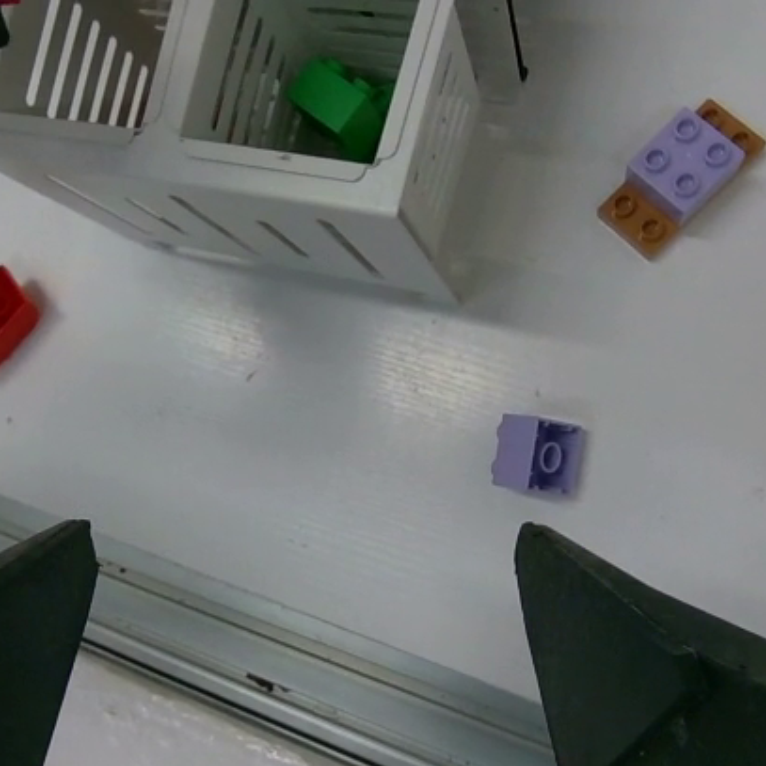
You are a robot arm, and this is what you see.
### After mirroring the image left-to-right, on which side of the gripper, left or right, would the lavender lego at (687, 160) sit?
Left.

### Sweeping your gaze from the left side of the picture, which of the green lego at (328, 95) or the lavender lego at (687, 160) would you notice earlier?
The green lego.

